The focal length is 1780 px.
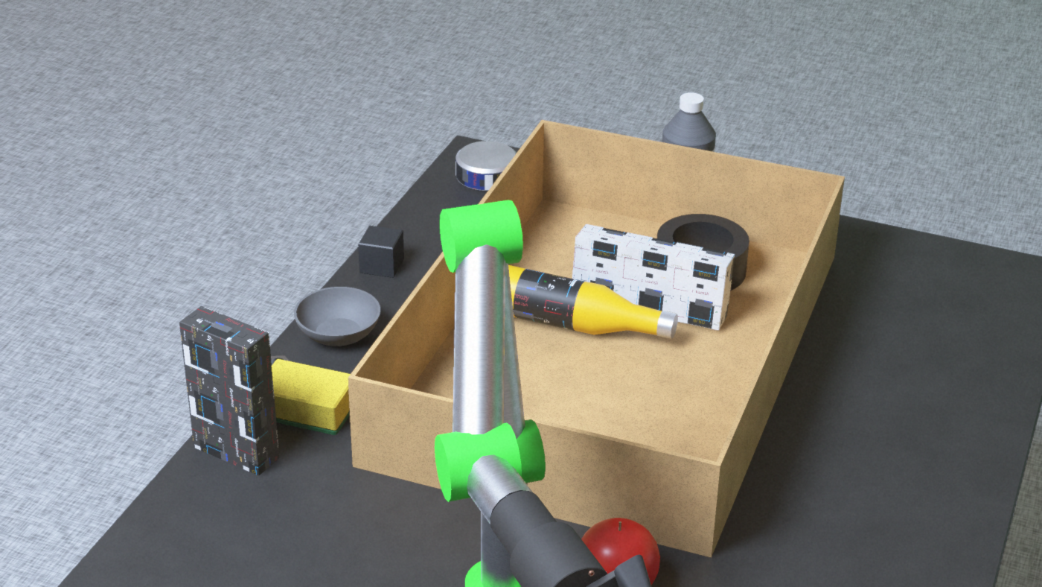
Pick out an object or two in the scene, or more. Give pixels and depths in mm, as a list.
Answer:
- bottle [582, 305]: 2090 mm
- box [657, 273]: 2123 mm

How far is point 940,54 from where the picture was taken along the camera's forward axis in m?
4.119

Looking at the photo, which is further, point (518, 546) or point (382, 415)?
point (382, 415)

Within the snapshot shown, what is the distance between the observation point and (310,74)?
3.997 metres

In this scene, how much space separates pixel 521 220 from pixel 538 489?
0.553 m

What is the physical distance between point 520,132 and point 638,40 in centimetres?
52.7

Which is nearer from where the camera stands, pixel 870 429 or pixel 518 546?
pixel 518 546

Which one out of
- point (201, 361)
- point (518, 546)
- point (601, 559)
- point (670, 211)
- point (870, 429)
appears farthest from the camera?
point (670, 211)

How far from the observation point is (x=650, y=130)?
149.58 inches

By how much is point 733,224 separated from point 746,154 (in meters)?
1.504

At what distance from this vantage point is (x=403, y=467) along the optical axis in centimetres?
189.5

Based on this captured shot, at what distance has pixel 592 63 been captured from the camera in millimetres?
4057

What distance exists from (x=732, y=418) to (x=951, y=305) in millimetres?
374

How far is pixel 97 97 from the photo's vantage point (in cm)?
389.4

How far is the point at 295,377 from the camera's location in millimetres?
1986

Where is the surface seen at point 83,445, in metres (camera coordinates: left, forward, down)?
(0.713, 2.901, 0.248)

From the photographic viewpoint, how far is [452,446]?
58.81 inches

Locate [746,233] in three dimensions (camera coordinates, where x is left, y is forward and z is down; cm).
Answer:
(-28.2, 222.6, -7.5)
